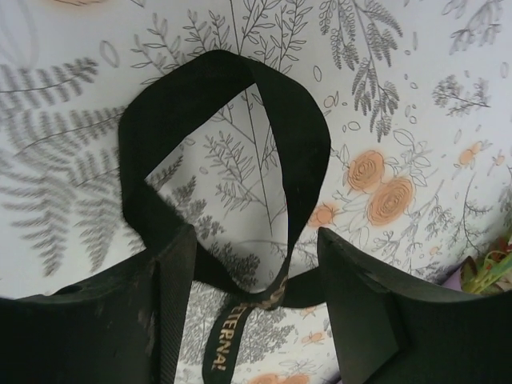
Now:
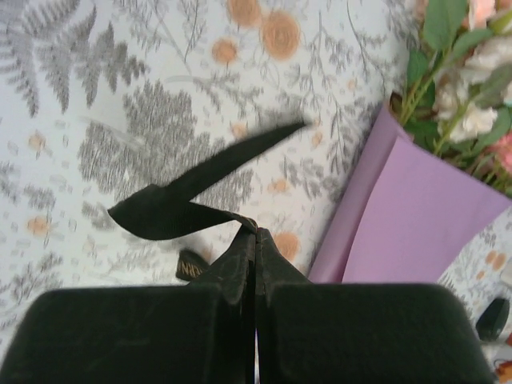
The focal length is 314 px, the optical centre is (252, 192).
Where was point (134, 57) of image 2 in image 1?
[208, 218]
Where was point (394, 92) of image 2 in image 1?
[469, 257]
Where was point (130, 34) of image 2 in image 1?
[216, 189]
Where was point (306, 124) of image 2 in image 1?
hidden
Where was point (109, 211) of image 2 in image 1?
hidden
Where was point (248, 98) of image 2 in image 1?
hidden
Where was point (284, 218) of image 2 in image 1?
[305, 363]
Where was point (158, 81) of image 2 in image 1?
[228, 244]
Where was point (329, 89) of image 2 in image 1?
[410, 254]
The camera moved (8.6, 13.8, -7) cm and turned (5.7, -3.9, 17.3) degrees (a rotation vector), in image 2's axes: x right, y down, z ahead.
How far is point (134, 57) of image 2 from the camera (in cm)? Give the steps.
In image 1: (208, 218)
Lens distortion: small
Without the rotation = (208, 218) rotated by (-5.7, 3.9, -17.3) degrees = (243, 258)
Disparity in y = 258 - 57 = 201 px
Pixels from centre = 258 - 192 = 66 px
Depth = (focal length * move down - pixels from centre * move ahead) / disparity = (314 * 13.8 - 66 * (-7)) / 201 = (4333.2 - (-462)) / 201 = 4795.2 / 201 = 23.9 cm
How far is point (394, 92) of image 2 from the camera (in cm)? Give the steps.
In image 1: (469, 257)
Lens distortion: small
Without the rotation = (469, 257) rotated by (-5.7, 3.9, -17.3) degrees = (521, 218)
Disparity in x = 521 - 394 = 127 px
Pixels from centre = 521 - 252 = 269 px
Depth = (focal length * move right - pixels from centre * move ahead) / disparity = (314 * 8.6 - 269 * (-7)) / 127 = (2700.4 - (-1883)) / 127 = 4583.4 / 127 = 36.1 cm
